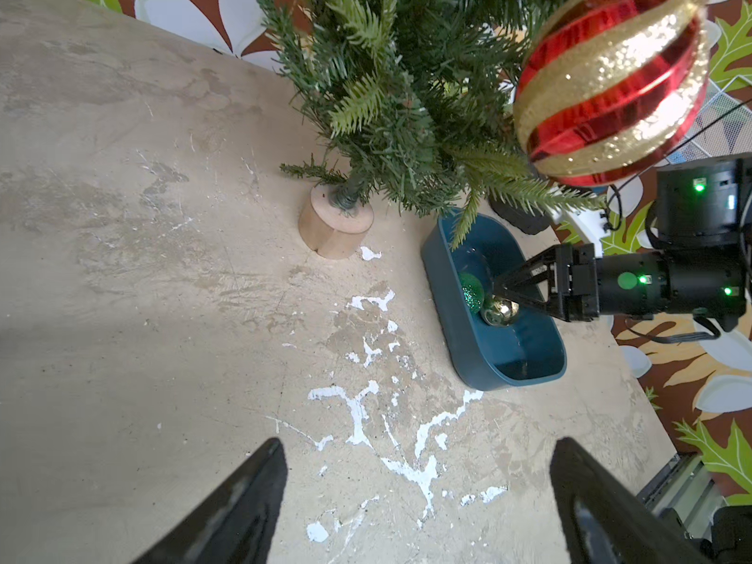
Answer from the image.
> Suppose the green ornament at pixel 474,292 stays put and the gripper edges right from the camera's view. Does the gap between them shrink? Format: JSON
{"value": "yes"}
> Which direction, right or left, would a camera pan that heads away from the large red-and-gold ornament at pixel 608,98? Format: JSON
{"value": "left"}
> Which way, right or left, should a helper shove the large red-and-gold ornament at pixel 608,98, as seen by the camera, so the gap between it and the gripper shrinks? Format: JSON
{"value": "left"}
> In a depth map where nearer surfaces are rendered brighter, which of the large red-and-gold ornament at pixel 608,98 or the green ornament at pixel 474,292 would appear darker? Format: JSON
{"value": "the green ornament"}
